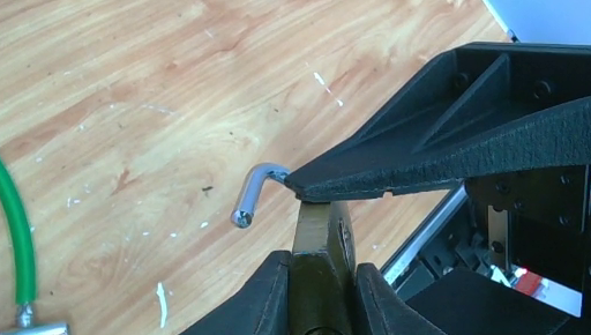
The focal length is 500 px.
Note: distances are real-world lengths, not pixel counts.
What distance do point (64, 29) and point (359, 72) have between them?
275mm

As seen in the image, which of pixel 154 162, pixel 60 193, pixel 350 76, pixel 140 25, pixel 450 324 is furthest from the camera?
pixel 350 76

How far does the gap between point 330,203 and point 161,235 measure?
0.28 meters

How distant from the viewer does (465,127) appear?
0.471 ft

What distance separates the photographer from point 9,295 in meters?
0.34

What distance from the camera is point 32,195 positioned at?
36.9 cm

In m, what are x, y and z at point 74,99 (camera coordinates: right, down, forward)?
(-0.171, -0.052, 0.402)

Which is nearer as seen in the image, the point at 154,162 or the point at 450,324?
the point at 450,324

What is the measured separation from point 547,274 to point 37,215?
0.34m

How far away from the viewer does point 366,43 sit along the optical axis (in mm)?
545

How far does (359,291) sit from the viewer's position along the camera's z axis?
0.12 metres

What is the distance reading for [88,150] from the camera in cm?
39.5

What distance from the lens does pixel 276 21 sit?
50.5cm

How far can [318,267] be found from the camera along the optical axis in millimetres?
120

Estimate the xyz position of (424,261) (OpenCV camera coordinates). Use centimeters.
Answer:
(12.9, 9.4, 48.6)

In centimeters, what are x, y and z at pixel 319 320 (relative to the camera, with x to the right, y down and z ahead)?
(0.6, 3.8, 12.2)

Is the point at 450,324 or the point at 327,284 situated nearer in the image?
the point at 327,284

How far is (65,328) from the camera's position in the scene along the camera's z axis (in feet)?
1.08

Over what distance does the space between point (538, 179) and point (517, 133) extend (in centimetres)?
5.3

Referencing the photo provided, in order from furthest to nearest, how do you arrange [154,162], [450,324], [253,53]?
[253,53]
[154,162]
[450,324]

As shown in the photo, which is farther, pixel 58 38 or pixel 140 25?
pixel 140 25

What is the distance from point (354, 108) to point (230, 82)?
13.0 centimetres

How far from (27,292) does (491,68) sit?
324 mm
